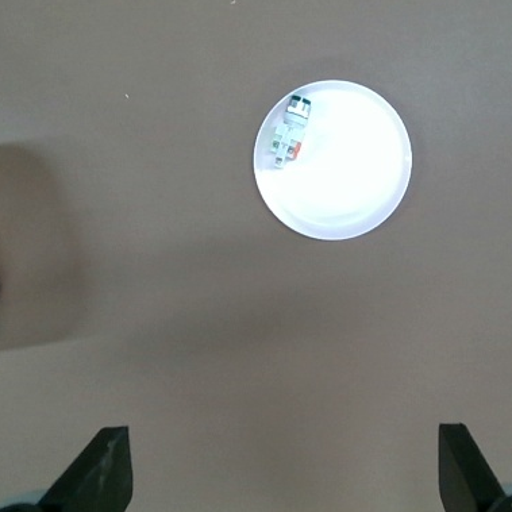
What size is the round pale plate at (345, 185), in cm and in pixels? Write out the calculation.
Actual size ≈ 18.4 cm
Opposite edges: (333, 81), (333, 239)
Apparent size = 239 − 81 = 158 px
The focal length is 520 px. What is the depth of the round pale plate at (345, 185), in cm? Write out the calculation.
Depth = focal length × actual size ÷ apparent size = 520 × 18.4 ÷ 158 = 60.6 cm
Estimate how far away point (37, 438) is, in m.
0.700
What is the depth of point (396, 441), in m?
0.681
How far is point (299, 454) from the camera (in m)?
0.689
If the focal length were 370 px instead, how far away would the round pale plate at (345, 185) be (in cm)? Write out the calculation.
Depth = focal length × actual size ÷ apparent size = 370 × 18.4 ÷ 158 = 43.1 cm
